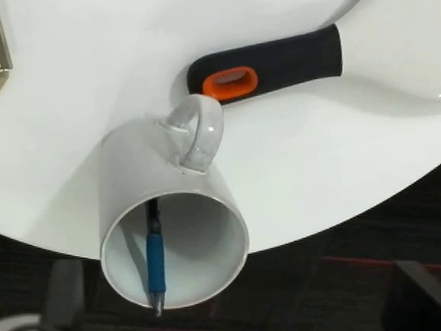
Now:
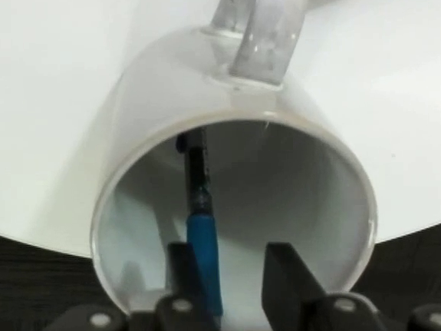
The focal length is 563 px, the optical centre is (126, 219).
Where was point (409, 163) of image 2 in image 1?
[276, 202]
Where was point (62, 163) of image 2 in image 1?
[56, 189]
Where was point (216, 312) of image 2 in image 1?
[161, 289]
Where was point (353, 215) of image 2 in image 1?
[237, 241]
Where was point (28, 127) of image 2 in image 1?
[36, 165]
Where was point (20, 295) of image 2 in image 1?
out of view
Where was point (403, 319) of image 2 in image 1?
[280, 311]
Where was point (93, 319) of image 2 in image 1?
on the gripper
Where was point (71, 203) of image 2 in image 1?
[58, 216]
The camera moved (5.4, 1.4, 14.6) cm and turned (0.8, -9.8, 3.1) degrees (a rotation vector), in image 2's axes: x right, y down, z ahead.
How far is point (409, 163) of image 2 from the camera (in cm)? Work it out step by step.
Same point in image 1: (276, 202)
Lens distortion: small
Corrected for the turn = (276, 202) rotated by (-0.8, 9.8, -3.1) degrees = (384, 198)
Shift in y = 198 - 163 = 35 px
Pixels from centre = 198 - 219 = -21 px
Depth = (focal length * move down - pixels from centre * move ahead) / shift = (563 * 1.4 - (-21) * 14.6) / 35 = (788.2 - (-306.6)) / 35 = 1094.8 / 35 = 31.3 cm
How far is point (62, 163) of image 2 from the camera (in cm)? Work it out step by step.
Same point in image 1: (56, 189)
Lens distortion: small
Corrected for the turn = (56, 189) rotated by (-0.8, 9.8, -3.1) degrees = (151, 198)
Shift in x = 151 - 62 = 89 px
Pixels from centre = 151 - 126 = 25 px
Depth = (focal length * move right - pixels from centre * move ahead) / shift = (563 * 5.4 - 25 * 14.6) / 89 = (3040.2 - 365) / 89 = 2675.2 / 89 = 30.1 cm
